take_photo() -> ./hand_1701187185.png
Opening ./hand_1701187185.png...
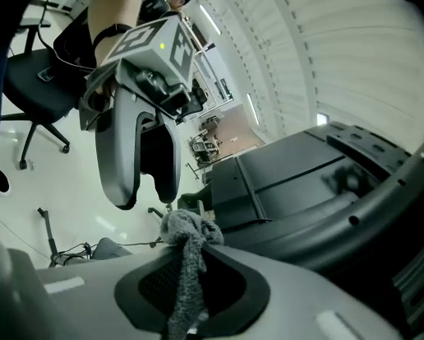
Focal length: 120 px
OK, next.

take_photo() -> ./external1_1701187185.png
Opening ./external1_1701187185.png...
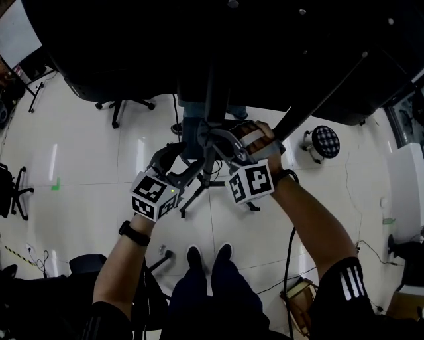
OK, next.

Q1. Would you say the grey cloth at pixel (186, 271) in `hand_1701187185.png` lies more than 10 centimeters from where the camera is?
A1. Nope.

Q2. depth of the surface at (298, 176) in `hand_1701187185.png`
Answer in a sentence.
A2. The z-distance from the camera to the surface at (298, 176) in `hand_1701187185.png` is 32.0 centimeters.

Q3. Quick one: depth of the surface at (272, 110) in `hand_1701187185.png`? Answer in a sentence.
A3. Along the camera's viewing axis, the surface at (272, 110) in `hand_1701187185.png` is 343.1 centimeters out.

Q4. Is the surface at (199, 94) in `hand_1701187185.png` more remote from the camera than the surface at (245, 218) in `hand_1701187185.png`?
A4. Yep.

